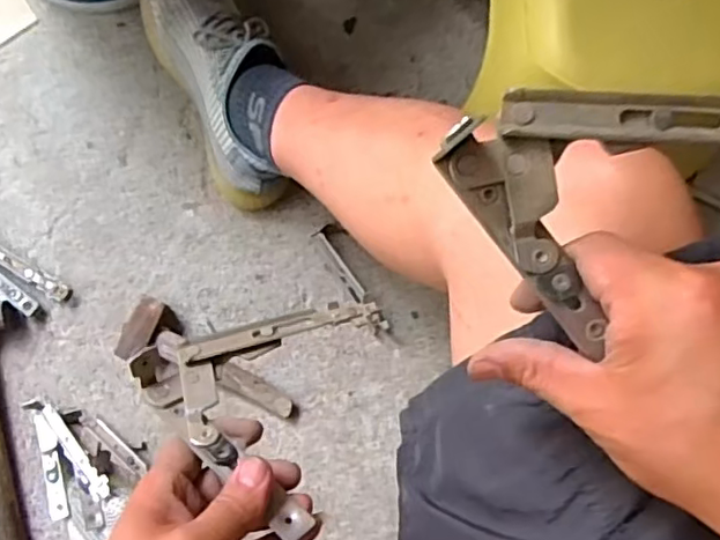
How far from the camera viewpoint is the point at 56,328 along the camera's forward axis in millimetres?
782

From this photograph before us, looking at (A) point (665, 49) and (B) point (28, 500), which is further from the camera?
(B) point (28, 500)

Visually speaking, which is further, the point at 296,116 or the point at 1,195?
the point at 1,195

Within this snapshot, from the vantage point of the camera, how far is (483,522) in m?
0.40

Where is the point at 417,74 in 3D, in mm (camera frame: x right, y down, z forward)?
(61, -224, 879)

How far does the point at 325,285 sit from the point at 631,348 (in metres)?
0.55

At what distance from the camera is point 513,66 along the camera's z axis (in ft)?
2.22

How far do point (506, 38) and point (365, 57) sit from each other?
9.05 inches

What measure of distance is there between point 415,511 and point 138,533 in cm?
18.8

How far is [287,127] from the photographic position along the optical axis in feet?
2.21

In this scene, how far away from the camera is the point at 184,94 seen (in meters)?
0.85

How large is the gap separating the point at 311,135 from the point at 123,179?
315 mm

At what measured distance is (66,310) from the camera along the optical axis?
0.79 m

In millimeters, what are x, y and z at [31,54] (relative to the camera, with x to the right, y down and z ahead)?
(-412, -263, 855)

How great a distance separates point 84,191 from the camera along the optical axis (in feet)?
2.70

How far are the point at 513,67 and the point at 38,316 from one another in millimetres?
578

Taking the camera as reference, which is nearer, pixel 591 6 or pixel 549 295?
pixel 549 295

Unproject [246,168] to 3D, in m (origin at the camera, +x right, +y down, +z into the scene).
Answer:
(-0.128, -0.107, 0.762)

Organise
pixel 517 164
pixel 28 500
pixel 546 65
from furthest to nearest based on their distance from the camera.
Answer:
pixel 28 500, pixel 546 65, pixel 517 164

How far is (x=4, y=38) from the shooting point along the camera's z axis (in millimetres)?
876

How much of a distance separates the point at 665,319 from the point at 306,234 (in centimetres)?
57.4

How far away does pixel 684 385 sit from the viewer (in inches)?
10.96

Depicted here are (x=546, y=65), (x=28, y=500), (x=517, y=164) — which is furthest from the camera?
(x=28, y=500)
